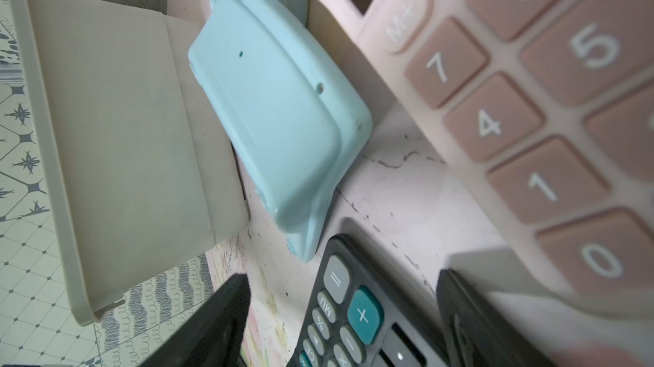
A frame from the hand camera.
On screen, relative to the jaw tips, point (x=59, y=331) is lower.
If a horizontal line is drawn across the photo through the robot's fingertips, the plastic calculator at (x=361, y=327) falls below it.
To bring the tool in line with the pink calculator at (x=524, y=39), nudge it right.
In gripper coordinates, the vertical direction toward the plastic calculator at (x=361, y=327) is down.
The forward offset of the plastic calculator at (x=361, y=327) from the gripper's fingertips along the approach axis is 6 mm.
